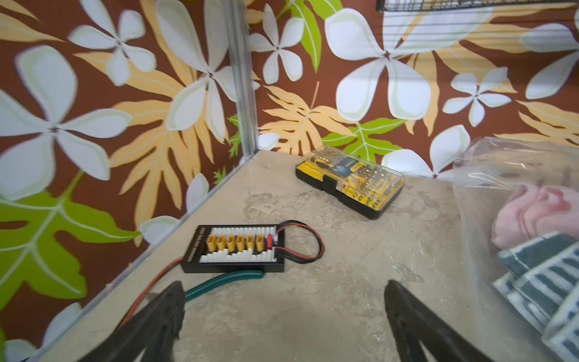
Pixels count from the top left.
[request] In the approach direction, what's the distance between the fingertips and the black charging board seen at (234, 248)? Measure in m. Round it.
[reply] 0.15
[request] Check whether the black charging board seen at (234, 248) lies right of the TCP.
[reply] no
